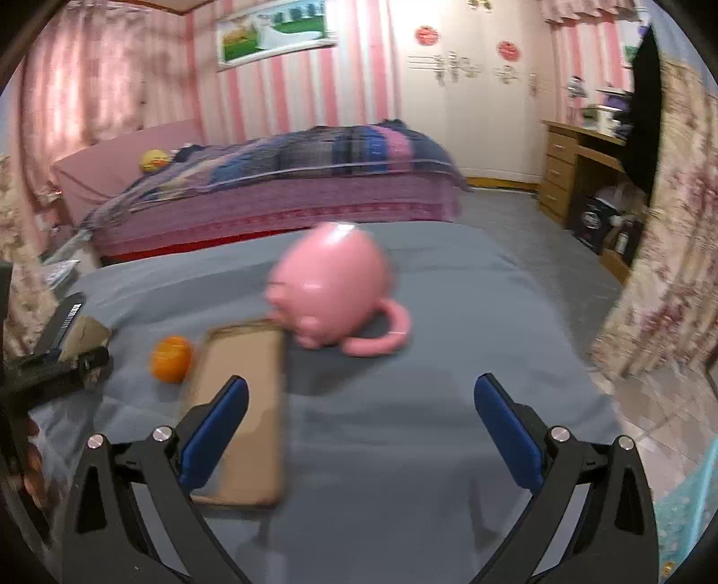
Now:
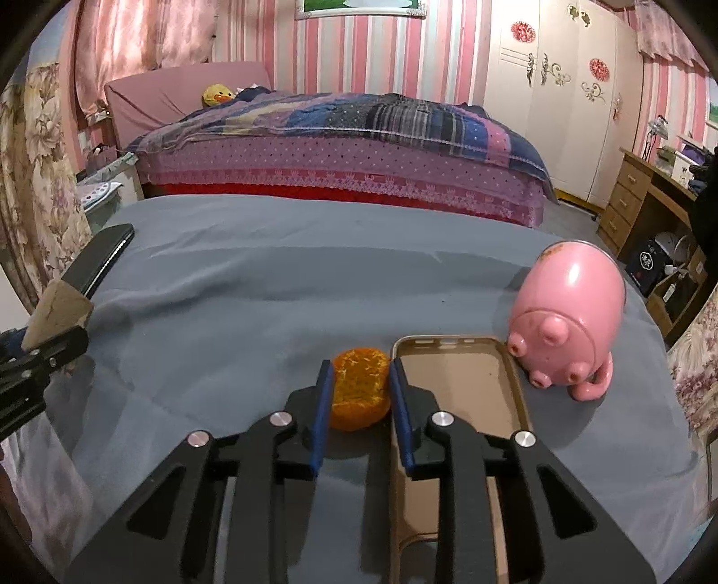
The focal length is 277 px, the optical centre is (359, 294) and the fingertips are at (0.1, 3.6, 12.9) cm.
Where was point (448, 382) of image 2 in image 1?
[234, 355]
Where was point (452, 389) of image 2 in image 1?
[234, 359]
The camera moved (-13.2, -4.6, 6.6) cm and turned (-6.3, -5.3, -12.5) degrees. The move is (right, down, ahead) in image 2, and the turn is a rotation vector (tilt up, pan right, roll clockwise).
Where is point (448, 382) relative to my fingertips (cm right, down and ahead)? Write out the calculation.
Match in image 1: (234, 355)
Lens distortion: too large to triangulate
Depth by eye ≈ 14.1 cm
Right of the camera ≈ 4.8 cm
Down from the camera ≈ 4.8 cm
Offset = (right, down, depth) - fingertips = (4.8, 4.8, 14.1) - (0.1, 3.6, 12.9) = (4.7, 1.2, 1.2) cm
Between the fingers? maybe
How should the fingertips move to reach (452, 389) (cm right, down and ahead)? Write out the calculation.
Match in image 1: (234, 359)
Lens distortion: too large to triangulate
Depth by eye ≈ 13.9 cm
Right of the camera ≈ 5.0 cm
Down from the camera ≈ 5.1 cm
Offset = (right, down, depth) - fingertips = (5.0, 5.1, 13.9) - (0.1, 3.6, 12.9) = (4.9, 1.5, 1.0) cm
Between the fingers? maybe
